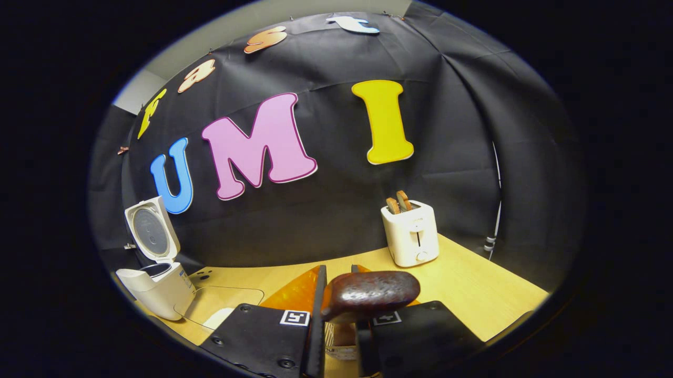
> For this image, determine the depth of pixel [242, 260].
a) 5.2 in
b) 22.8 in
c) 8.5 in
d) 13.9 in
b
> From where this photo was taken, how far away is the wooden spoon at [370, 294]?
a) 3.0 in
b) 4.2 in
c) 1.5 in
d) 2.1 in
d
> From where the camera stands, is pixel [214, 279] or pixel [401, 224] closer?
a) pixel [214, 279]
b) pixel [401, 224]
b
> From the viewpoint of this shot, is the white toaster at [410, 239] under 20 in away?
a) Yes
b) No
a
> Estimate depth: pixel [261, 276].
a) 13.2 in
b) 20.1 in
c) 30.5 in
d) 46.4 in
b
